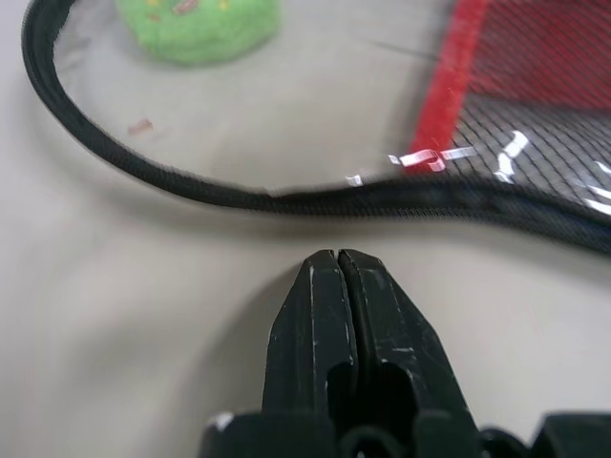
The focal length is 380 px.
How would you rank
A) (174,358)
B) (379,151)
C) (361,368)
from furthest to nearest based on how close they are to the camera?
(379,151)
(174,358)
(361,368)

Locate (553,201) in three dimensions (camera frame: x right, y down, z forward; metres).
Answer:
(0.062, -0.007, 0.094)

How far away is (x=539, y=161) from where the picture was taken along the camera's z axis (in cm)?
10.5

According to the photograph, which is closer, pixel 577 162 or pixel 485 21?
pixel 577 162

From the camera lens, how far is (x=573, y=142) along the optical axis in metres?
0.11

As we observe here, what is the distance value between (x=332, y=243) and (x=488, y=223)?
4.2 cm

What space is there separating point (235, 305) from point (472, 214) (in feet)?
0.22

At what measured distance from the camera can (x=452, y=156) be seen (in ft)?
0.35

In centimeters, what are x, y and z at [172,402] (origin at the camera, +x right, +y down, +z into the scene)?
(-3.1, 4.0, 8.8)

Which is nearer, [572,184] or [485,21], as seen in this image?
[572,184]

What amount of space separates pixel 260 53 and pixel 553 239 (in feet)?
0.40

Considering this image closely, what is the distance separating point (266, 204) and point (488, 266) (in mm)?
61

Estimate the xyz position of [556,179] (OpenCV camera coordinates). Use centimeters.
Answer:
(6.9, -1.4, 10.2)

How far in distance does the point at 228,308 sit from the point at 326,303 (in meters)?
0.04

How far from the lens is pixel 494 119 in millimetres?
118

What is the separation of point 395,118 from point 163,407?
111 mm

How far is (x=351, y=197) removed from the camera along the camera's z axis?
96 mm

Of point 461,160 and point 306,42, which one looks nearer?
point 461,160

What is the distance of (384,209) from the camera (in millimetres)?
98

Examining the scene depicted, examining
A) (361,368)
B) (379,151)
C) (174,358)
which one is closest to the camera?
(361,368)

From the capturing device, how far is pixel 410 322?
0.07 meters

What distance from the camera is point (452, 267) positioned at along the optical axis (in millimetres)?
100

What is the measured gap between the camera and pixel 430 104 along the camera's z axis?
4.60 inches
